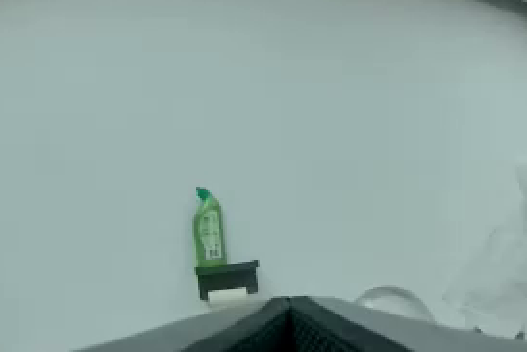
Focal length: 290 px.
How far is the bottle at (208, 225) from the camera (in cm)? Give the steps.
Actual size ~ 21.6 cm
Endpoints: (206, 190), (212, 265)
Size in pixels = sqrt((212 - 206)**2 + (265 - 190)**2) = 75 px
Depth = focal length * actual size / size in pixels = 290 * 21.6 / 75 = 83.5 cm
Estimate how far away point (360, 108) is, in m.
1.111
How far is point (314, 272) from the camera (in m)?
0.867
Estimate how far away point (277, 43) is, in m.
1.126
